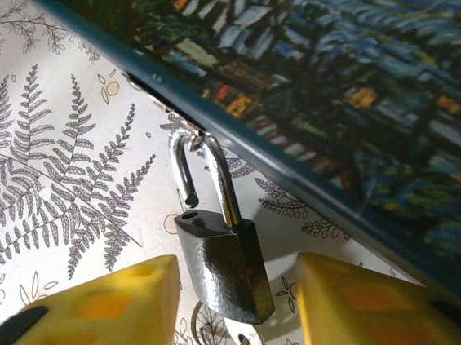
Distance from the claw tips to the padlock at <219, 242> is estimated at 10mm.
